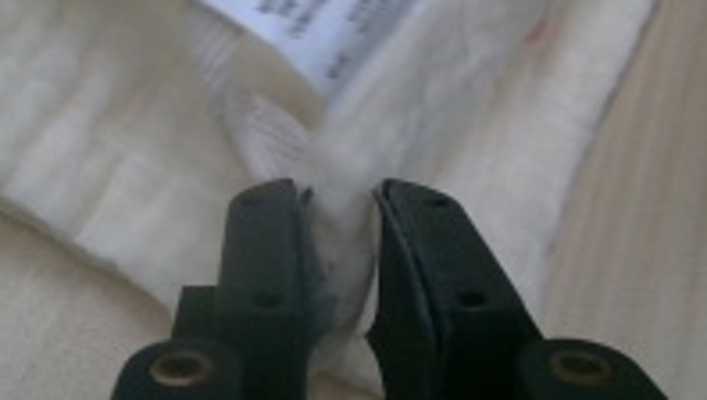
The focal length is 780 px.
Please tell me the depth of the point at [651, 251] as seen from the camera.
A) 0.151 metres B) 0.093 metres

A

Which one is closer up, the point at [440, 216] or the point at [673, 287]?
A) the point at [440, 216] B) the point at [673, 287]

A

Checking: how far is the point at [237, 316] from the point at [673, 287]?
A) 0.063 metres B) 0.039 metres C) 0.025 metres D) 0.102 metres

D

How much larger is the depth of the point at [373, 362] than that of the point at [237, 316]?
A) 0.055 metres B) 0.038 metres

B

